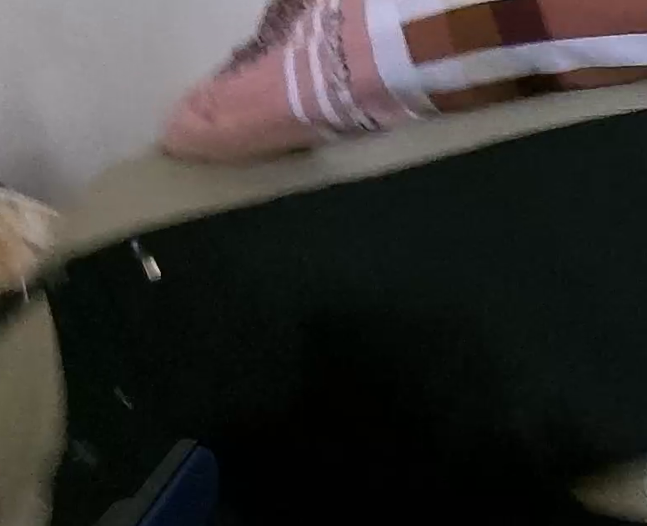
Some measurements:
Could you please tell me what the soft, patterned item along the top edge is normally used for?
Resting or leaning on
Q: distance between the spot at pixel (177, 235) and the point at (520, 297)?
31.2 cm
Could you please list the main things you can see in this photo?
Patterned cushion, beige surface, large black area, small shiny object, blue item, pale wall
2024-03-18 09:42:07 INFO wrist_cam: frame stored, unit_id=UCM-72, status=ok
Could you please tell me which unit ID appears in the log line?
UCM-72
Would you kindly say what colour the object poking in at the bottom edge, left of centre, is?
Dark blue
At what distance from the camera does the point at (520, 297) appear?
22.9 cm
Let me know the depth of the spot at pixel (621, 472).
15.6 cm
